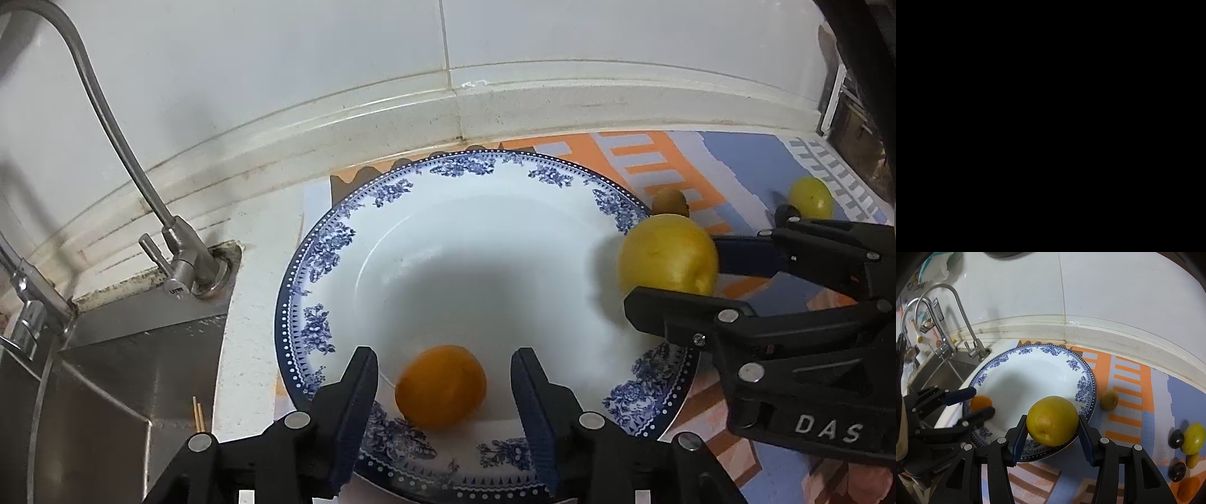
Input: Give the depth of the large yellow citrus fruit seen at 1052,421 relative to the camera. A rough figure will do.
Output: around 4 inches
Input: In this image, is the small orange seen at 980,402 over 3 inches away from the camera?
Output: yes
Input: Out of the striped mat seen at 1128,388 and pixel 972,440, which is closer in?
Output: pixel 972,440
